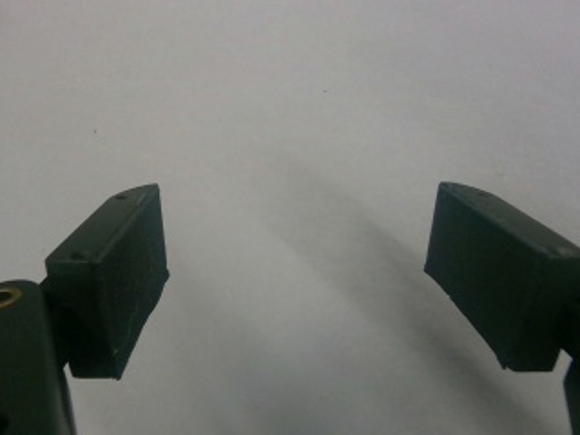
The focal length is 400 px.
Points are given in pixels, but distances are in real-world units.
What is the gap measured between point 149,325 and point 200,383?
3.0cm

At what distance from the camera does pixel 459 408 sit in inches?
4.57

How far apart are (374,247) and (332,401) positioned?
0.05m

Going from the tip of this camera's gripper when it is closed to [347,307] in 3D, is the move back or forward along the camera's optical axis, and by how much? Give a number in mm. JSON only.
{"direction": "forward", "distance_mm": 20}

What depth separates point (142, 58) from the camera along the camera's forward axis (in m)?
0.20

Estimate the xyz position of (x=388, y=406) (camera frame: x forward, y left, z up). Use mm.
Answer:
(121, -30, -57)

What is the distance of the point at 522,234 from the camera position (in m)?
0.07

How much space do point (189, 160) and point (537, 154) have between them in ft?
0.43

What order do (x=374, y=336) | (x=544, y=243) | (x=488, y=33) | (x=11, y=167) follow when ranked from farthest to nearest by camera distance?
1. (x=11, y=167)
2. (x=488, y=33)
3. (x=374, y=336)
4. (x=544, y=243)

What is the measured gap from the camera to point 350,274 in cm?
13.6

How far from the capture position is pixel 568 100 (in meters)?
0.14

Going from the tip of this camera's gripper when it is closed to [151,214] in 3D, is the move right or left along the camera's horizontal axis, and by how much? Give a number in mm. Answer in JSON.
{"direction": "left", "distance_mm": 35}

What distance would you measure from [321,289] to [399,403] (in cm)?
4.2

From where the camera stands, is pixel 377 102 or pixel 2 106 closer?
pixel 377 102

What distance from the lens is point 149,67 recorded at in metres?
0.19

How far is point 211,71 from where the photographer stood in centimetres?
18.2

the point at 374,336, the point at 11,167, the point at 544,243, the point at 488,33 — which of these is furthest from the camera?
the point at 11,167

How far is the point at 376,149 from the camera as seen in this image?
0.15m

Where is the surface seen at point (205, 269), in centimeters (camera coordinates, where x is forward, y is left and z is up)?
(15.0, 3.3, -2.0)

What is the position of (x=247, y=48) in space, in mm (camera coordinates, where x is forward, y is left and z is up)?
(180, 20, 78)

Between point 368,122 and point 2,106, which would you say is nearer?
point 368,122

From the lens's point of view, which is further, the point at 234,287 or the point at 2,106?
the point at 2,106

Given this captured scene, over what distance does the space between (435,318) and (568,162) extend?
0.07 m

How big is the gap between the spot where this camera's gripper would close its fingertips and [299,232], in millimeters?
33

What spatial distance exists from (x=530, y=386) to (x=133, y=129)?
18.0cm

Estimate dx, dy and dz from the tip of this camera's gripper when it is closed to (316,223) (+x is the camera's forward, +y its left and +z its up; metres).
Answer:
(0.033, -0.007, 0.004)

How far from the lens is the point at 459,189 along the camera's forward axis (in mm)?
96
